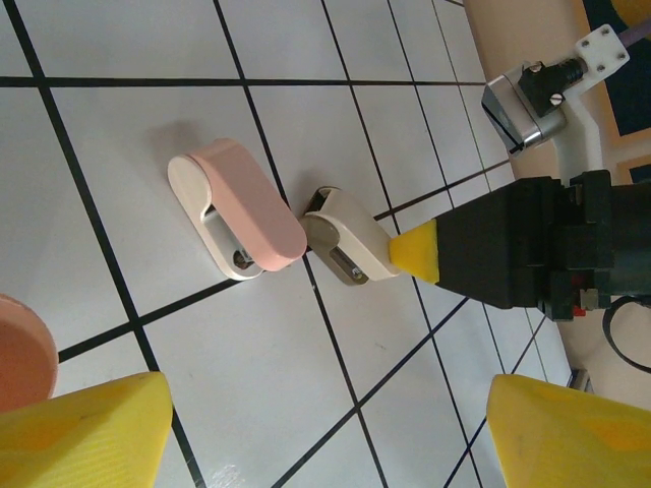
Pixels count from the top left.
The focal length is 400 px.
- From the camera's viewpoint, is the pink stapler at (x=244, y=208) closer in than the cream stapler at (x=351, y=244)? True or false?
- True.
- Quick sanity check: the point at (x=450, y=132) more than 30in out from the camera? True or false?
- False.
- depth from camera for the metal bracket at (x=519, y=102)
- 0.206m.
